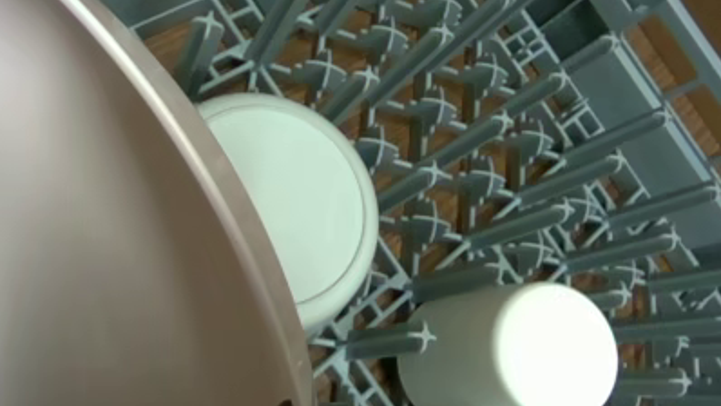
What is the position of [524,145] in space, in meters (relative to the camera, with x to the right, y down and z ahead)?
(0.106, -0.037, 0.393)

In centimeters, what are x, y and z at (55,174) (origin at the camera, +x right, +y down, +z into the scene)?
(-5.4, -0.5, 10.0)

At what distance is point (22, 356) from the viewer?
0.358 ft

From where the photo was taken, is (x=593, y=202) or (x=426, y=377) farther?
(x=593, y=202)

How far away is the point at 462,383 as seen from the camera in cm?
25.2

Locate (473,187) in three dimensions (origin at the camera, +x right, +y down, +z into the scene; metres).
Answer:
(0.069, -0.009, 0.370)

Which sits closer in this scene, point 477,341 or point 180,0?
point 477,341

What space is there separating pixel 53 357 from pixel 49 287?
1.5 centimetres

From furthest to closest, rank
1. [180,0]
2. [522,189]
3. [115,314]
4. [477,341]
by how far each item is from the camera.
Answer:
[522,189]
[180,0]
[477,341]
[115,314]

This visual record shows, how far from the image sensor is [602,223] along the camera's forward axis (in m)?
0.409

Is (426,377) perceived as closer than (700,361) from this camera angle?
Yes

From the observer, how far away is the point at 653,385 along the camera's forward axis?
1.062 feet

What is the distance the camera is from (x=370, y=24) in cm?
37.9

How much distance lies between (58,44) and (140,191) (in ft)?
0.088

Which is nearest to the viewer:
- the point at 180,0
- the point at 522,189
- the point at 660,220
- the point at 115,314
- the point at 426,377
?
the point at 115,314

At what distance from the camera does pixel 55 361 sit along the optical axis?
0.108 m

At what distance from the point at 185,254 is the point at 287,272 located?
12.6 centimetres

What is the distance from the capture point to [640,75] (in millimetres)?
397

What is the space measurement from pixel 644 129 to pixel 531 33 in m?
0.102

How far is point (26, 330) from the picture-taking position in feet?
0.354

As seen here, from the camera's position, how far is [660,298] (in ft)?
1.381

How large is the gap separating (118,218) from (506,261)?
29.8 cm
